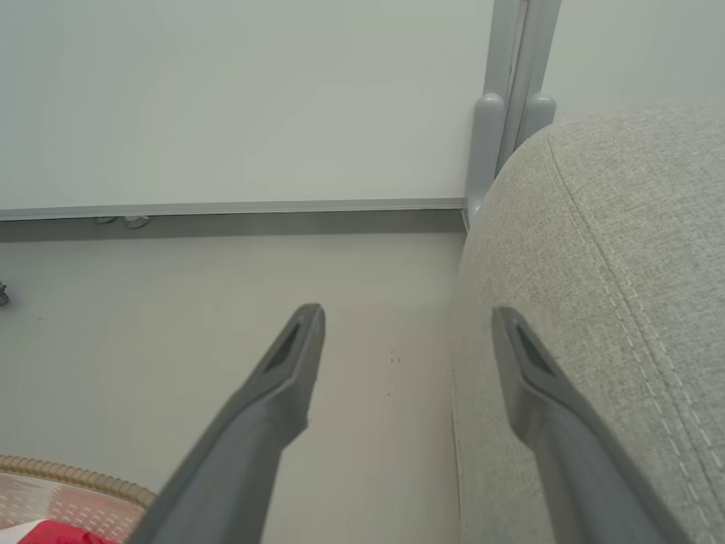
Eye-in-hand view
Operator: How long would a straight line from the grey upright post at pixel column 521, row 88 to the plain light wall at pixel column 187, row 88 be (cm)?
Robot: That's roughly 43.0 cm.
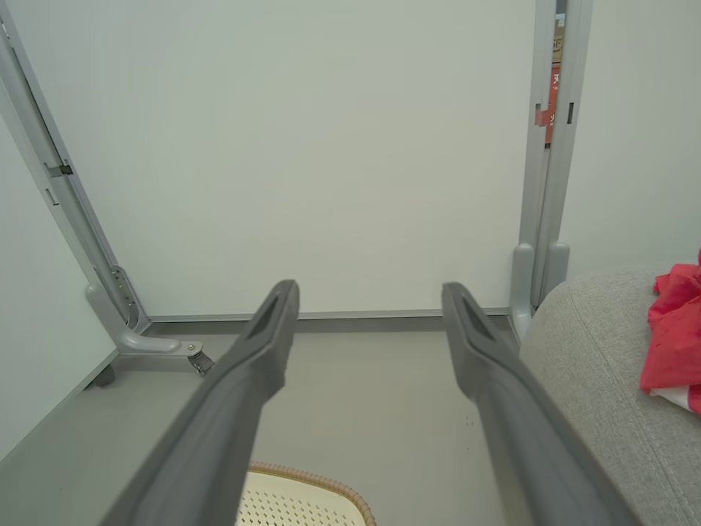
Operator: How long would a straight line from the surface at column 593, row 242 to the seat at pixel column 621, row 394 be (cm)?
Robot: That's roughly 50.9 cm.
